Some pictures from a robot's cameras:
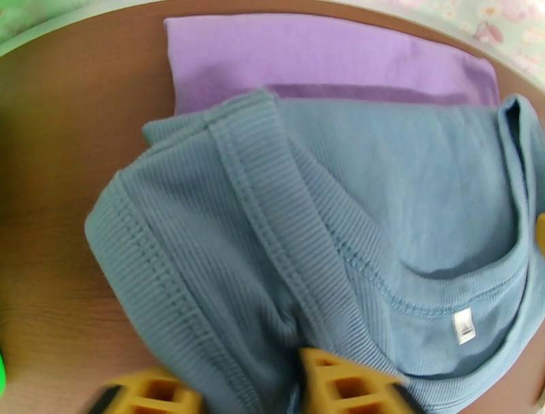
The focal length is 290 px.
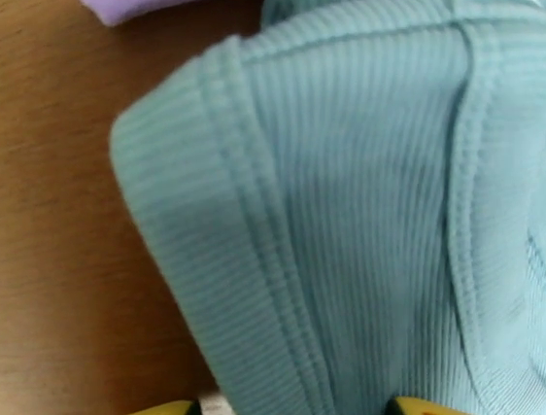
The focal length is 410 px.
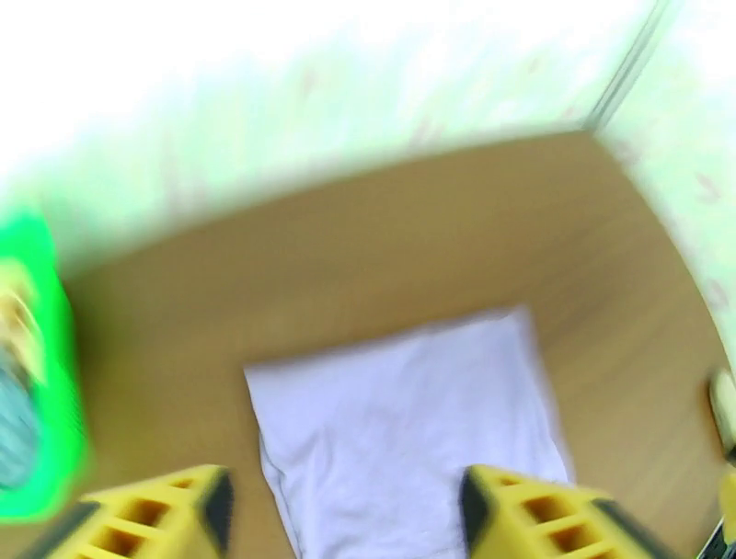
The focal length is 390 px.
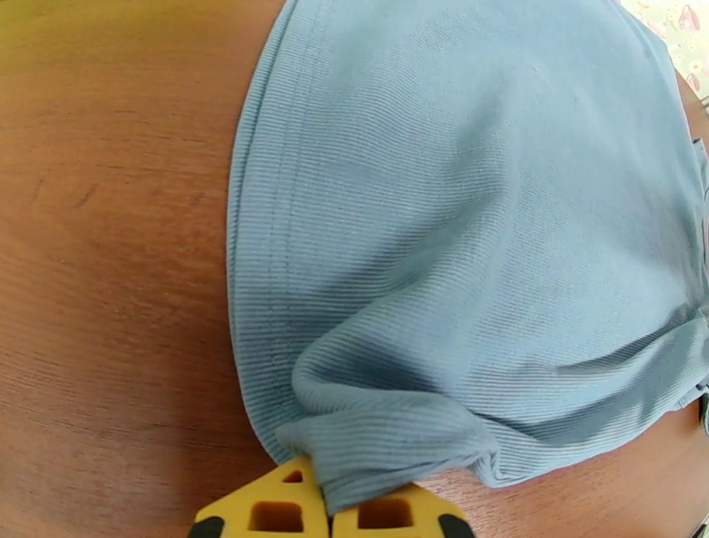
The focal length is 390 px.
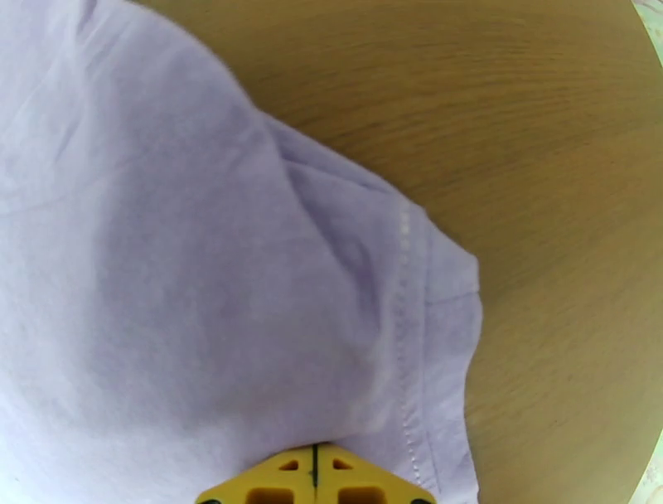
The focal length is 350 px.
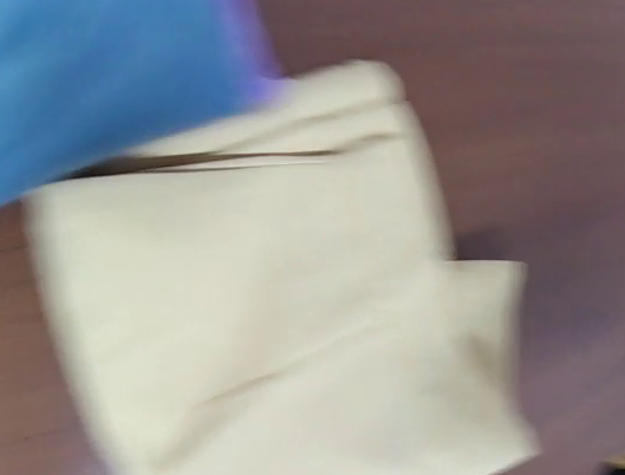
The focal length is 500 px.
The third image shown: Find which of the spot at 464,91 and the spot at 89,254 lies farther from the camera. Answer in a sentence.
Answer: When the spot at 464,91 and the spot at 89,254 are compared by camera distance, the farther is the spot at 464,91.
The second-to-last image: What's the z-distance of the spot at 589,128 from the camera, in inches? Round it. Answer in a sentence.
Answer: From the lens, the spot at 589,128 is about 3 inches away.
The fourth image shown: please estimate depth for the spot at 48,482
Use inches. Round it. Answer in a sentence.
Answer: From the lens, the spot at 48,482 is about 3 inches away.
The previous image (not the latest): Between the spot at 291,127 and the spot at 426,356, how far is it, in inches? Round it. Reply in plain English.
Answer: Straight-line distance, the spot at 426,356 to the spot at 291,127: 3 inches.
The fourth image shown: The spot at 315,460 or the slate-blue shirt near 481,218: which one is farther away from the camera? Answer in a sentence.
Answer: Of the spot at 315,460 and the slate-blue shirt near 481,218, the more remote from the camera is the slate-blue shirt near 481,218.
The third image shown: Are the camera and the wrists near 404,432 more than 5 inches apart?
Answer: yes
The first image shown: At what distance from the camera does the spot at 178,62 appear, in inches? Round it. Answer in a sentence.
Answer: The photo places the spot at 178,62 at a depth of 4 inches.
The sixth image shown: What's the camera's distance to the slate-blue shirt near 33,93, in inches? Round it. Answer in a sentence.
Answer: In camera coordinates, the slate-blue shirt near 33,93 has a depth of 7 inches.
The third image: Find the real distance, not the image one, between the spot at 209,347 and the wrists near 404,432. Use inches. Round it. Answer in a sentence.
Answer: Going straight from the spot at 209,347 to the wrists near 404,432 covers 7 inches.
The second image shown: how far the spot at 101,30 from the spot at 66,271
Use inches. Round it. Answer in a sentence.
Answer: The spot at 66,271 lies at a distance from the spot at 101,30 of about 2 inches.
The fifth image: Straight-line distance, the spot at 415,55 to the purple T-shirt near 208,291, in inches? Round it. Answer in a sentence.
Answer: The 3D distance between the spot at 415,55 and the purple T-shirt near 208,291 comes to 3 inches.
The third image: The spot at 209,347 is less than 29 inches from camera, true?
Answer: yes
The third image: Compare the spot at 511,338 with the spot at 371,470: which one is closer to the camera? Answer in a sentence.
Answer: Of the spot at 371,470 and the spot at 511,338, the one nearer the lens is the spot at 371,470.
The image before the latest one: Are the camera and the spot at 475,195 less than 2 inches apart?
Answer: no
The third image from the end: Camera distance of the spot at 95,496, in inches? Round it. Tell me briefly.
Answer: The spot at 95,496 sits 3 inches from the camera.
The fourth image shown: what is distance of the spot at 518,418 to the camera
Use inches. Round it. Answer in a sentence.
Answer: The range from the camera to the spot at 518,418 is 5 inches.
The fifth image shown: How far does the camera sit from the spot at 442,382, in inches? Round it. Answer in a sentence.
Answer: Looking through the camera, the spot at 442,382 is about 4 inches away.
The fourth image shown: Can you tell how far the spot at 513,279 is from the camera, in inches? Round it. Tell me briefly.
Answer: The spot at 513,279 is at a depth of 6 inches.
